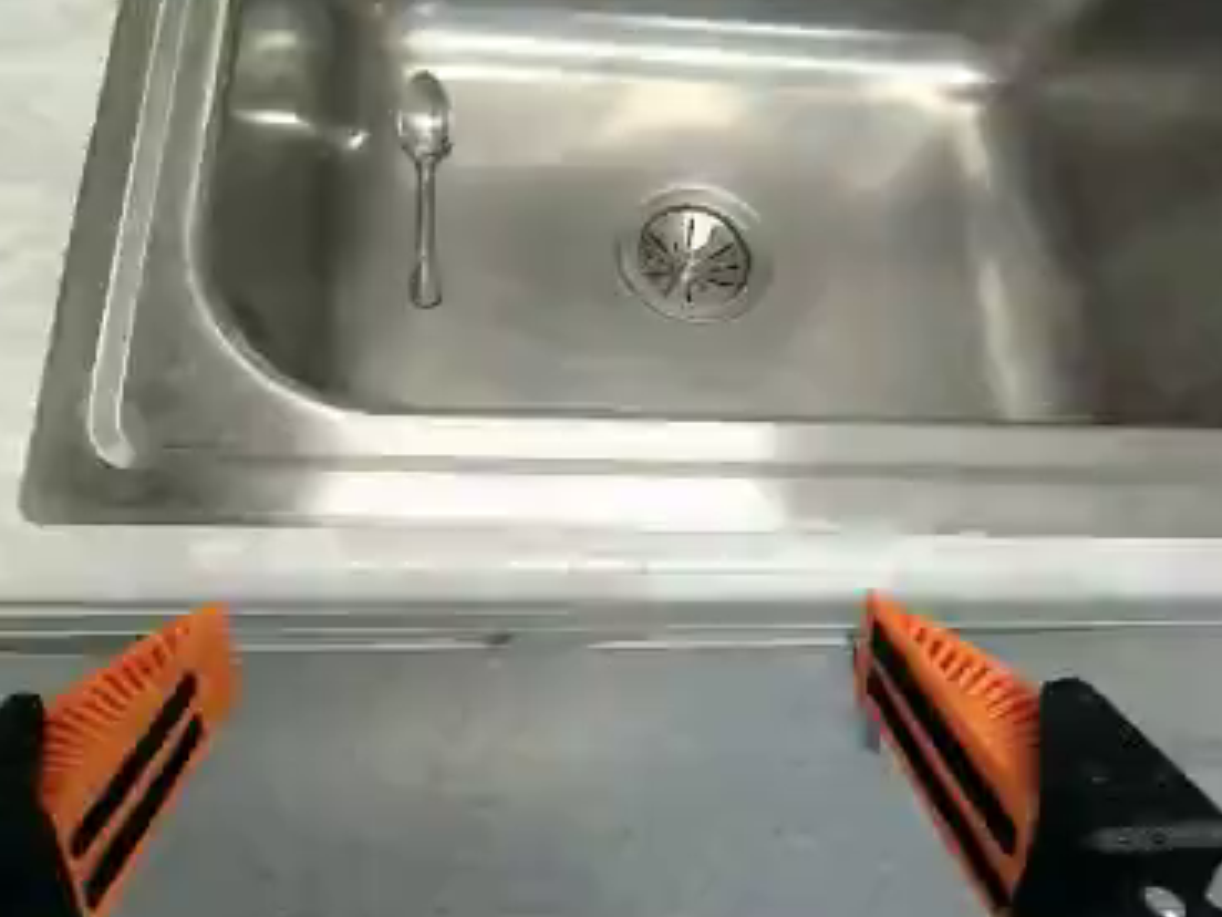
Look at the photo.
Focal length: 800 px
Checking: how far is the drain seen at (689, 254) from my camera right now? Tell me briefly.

The distance from the camera to the drain seen at (689, 254) is 56.1 cm.

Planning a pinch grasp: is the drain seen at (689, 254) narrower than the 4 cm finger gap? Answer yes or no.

No

